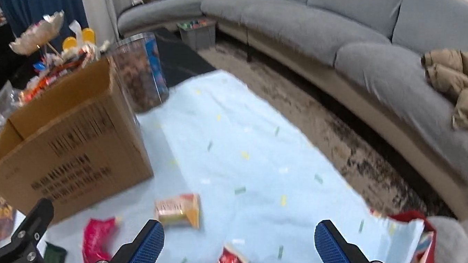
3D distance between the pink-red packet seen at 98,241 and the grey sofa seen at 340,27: 109.1 cm
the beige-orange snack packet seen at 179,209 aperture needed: 3.4 cm
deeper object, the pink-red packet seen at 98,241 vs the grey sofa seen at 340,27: the grey sofa
